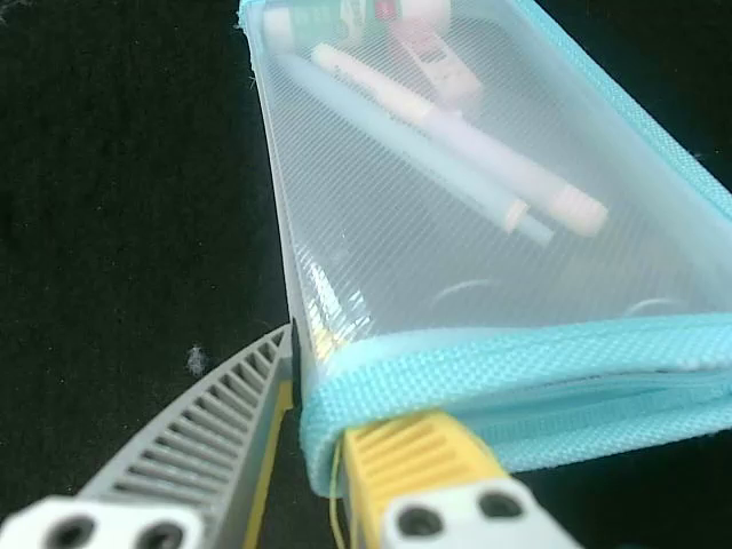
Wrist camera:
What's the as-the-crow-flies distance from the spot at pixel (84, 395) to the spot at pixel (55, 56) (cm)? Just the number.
17.3
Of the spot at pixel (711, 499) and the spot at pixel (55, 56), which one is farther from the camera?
spot at pixel (55, 56)
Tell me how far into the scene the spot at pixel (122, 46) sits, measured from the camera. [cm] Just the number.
26.8
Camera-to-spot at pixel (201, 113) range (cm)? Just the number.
25.5
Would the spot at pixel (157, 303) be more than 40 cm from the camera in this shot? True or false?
false
